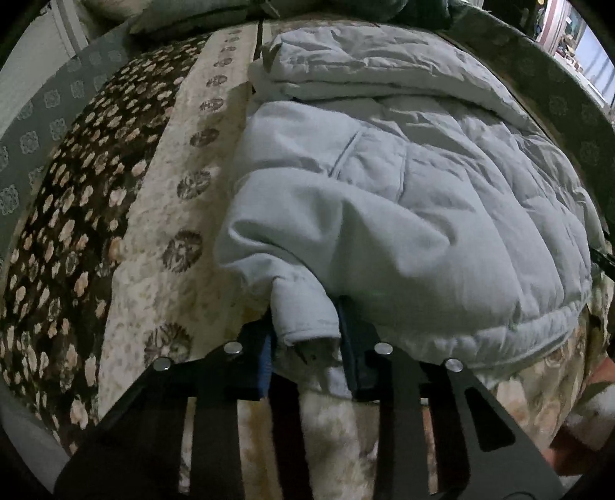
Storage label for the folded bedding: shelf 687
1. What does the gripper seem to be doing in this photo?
It seems to be gripping a pale quilt on a bed, perhaps to fold or straighten it.
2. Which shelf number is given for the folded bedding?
The folded bedding goes on shelf 687.
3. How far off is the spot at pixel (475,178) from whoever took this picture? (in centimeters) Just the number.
17.2
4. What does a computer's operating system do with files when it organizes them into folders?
It groups them in a directory structure so they can be found and managed more easily.
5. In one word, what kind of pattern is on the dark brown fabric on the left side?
Floral
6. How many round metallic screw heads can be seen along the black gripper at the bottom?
There are four round screw heads.
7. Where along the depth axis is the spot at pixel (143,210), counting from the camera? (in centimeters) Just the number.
23.0
